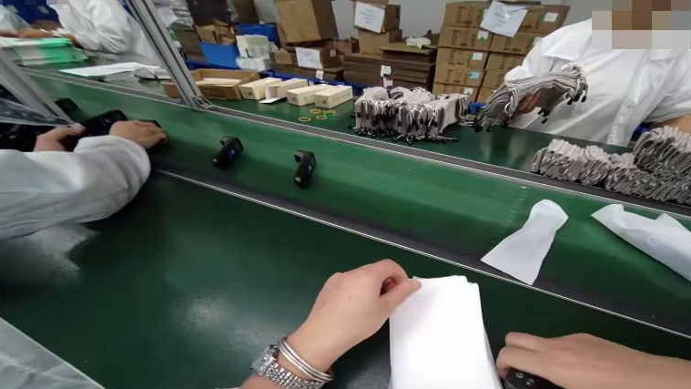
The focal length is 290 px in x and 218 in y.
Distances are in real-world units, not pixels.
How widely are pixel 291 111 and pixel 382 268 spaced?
1039mm

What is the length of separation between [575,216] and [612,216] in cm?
5.9

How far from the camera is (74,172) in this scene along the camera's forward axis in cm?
49.8

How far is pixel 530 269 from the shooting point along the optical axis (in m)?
0.347

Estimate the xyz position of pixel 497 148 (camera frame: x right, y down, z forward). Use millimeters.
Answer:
(487, -192, 914)

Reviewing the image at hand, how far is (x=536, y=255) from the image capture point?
0.360 metres

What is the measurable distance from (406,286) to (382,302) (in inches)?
1.54

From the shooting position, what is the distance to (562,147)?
57.9 cm

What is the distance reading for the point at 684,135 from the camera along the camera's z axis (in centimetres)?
45.7

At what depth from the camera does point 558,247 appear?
426 mm

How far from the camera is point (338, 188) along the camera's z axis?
610 millimetres

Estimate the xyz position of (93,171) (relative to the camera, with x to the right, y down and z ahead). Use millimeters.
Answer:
(-371, -35, 528)

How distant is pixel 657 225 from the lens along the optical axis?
0.376 metres

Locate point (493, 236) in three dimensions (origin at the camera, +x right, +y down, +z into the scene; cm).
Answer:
(24.4, 9.0, 43.5)

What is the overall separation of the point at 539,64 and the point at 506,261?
0.840 meters

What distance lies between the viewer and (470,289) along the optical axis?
11.53 inches
